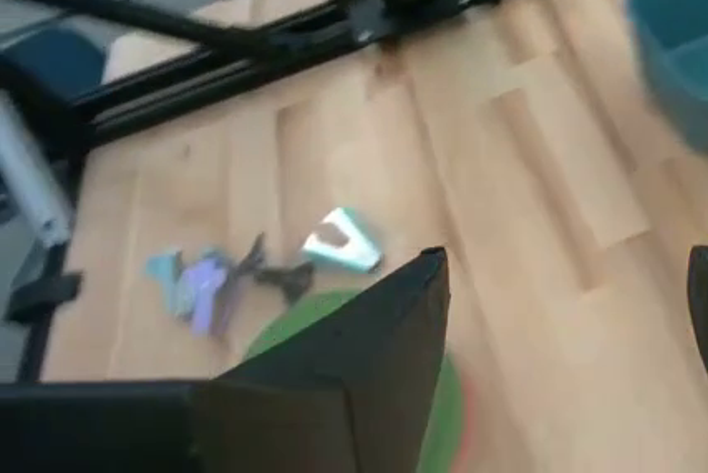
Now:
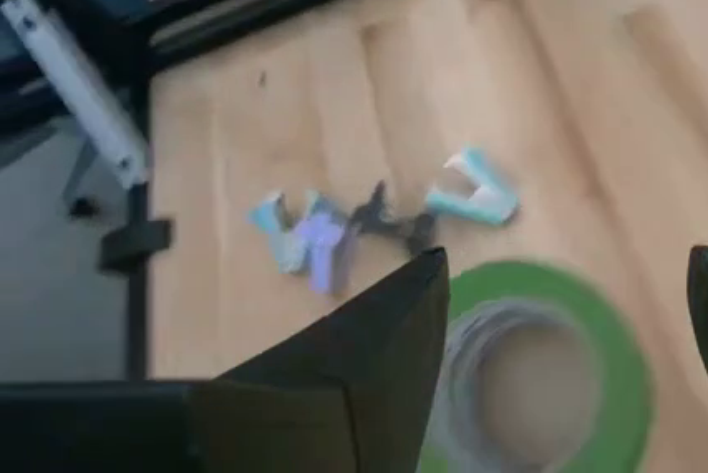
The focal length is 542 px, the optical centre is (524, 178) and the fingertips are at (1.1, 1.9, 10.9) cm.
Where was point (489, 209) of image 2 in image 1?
[358, 258]
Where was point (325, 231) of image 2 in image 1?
[209, 277]
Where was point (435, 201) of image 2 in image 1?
[310, 252]
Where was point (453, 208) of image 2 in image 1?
[326, 257]
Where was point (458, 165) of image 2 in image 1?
[334, 220]
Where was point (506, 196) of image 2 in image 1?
[373, 247]
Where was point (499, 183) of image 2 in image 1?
[367, 235]
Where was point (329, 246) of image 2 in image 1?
[210, 291]
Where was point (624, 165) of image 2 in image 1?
[477, 220]
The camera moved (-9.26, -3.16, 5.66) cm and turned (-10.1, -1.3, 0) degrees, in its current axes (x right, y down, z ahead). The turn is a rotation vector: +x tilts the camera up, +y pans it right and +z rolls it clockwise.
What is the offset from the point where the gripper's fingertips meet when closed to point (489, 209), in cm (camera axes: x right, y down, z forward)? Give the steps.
In image 1: (358, 258)
Lens distortion: small
Without the rotation = (358, 258) rotated by (10.1, 1.3, 0) degrees = (373, 162)
Shift in x = 373 - 489 = -116 px
Pixels from centre = 373 - 524 = -151 px
Depth = (focal length × move right - pixels from centre × move ahead) / shift = (542 × (-9.26) - (-151) × 5.66) / (-116) = (-5018.92 - (-854.66)) / (-116) = -4164.26 / (-116) = 35.9 cm
Right of the camera = (x - centre x) × depth / focal length = (489 - 524) × 35.9 / 542 = -2.3 cm
Down from the camera = (y - centre y) × depth / focal length = (209 - 178) × 35.9 / 542 = 2.1 cm
Offset = (right, down, depth) - fingertips = (-2.3, 2.1, 35.9) - (1.1, 1.9, 10.9) = (-3.4, 0.2, 25.0) cm
Between the fingers? no
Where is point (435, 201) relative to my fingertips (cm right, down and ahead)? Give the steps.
In image 1: (310, 252)
Lens distortion: small
Without the rotation = (310, 252) rotated by (10.1, 1.3, 0) degrees = (326, 156)
Shift in x = 326 - 435 = -109 px
Pixels from centre = 326 - 524 = -198 px
Depth = (focal length × move right - pixels from centre × move ahead) / shift = (542 × (-9.26) - (-198) × 5.66) / (-109) = (-5018.92 - (-1120.68)) / (-109) = -3898.24 / (-109) = 35.8 cm
Right of the camera = (x - centre x) × depth / focal length = (435 - 524) × 35.8 / 542 = -5.9 cm
Down from the camera = (y - centre y) × depth / focal length = (201 - 178) × 35.8 / 542 = 1.5 cm
Offset = (right, down, depth) - fingertips = (-5.9, 1.5, 35.8) - (1.1, 1.9, 10.9) = (-7.0, -0.4, 24.9) cm
Between the fingers? no
